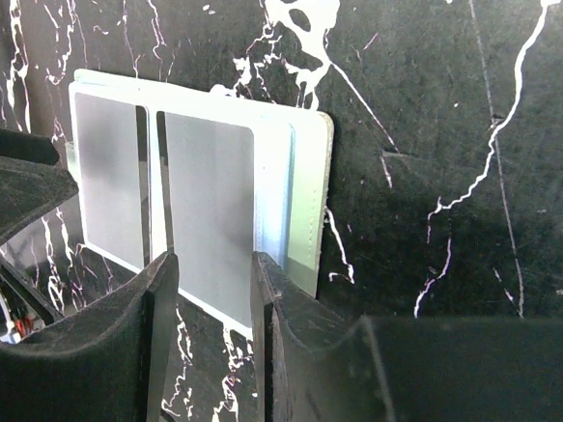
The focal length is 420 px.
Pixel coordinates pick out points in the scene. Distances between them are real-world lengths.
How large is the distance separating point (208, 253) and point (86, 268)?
15.4 centimetres

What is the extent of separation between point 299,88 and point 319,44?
15mm

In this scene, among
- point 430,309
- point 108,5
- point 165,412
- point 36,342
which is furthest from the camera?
point 165,412

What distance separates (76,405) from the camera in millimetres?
53

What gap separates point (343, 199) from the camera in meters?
0.142

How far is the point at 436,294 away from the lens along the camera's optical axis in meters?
0.132

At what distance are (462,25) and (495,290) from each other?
70mm

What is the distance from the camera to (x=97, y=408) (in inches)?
2.40

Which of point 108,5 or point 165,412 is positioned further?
point 165,412

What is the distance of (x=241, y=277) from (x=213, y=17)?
101mm

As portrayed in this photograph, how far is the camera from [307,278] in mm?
156

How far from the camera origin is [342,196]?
0.467 ft

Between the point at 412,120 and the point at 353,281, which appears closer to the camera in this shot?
the point at 412,120

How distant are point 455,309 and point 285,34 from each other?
0.330 feet

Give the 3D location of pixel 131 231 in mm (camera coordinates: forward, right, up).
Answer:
(211, -78, -11)

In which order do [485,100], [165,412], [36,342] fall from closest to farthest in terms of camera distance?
[36,342]
[485,100]
[165,412]

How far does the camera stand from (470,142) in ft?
0.376

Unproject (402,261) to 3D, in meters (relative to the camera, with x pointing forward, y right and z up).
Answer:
(0.136, 0.037, -0.016)

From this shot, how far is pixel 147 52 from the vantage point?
0.181 metres

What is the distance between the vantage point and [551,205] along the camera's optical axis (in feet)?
0.355

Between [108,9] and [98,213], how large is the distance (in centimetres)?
10.6

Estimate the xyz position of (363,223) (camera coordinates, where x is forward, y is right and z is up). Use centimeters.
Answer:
(14.0, 2.6, -0.4)

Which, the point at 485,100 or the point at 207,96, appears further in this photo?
the point at 207,96
